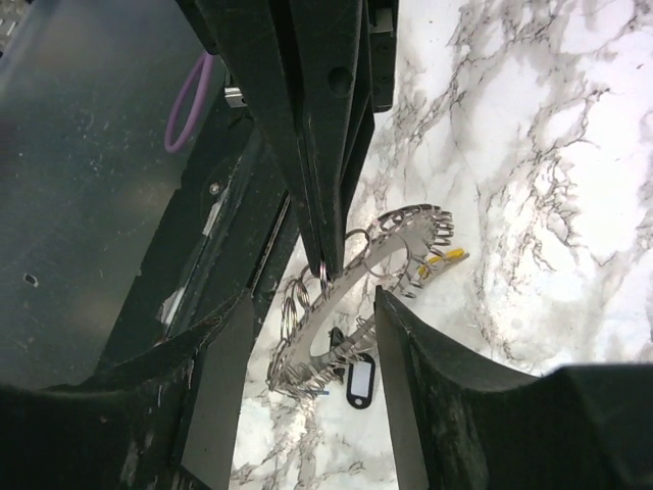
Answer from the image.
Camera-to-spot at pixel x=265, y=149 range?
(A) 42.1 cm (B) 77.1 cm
(A)
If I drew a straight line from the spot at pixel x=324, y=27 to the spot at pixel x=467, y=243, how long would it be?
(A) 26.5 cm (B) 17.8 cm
(A)
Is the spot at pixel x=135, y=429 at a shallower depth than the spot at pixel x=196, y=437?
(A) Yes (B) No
(A)
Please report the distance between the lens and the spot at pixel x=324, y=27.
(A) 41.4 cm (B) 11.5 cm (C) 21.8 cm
(B)
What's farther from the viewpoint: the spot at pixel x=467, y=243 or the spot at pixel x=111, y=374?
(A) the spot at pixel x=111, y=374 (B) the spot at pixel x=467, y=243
(B)
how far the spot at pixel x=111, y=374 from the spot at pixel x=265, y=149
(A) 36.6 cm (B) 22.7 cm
(A)
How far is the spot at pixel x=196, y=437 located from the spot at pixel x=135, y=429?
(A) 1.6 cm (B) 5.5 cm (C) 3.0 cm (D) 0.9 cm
(C)
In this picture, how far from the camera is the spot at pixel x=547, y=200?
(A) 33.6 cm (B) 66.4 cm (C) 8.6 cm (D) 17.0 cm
(A)
